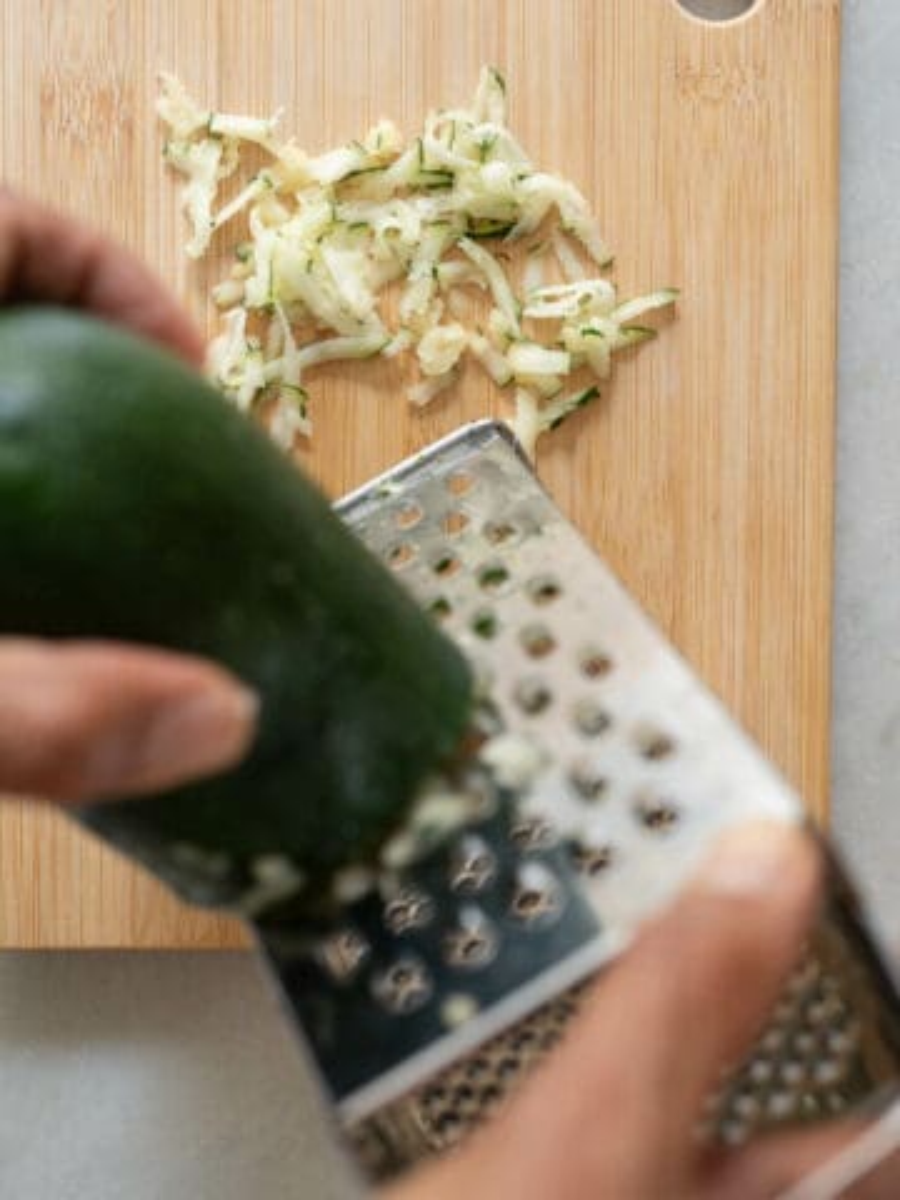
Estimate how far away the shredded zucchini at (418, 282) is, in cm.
40.8
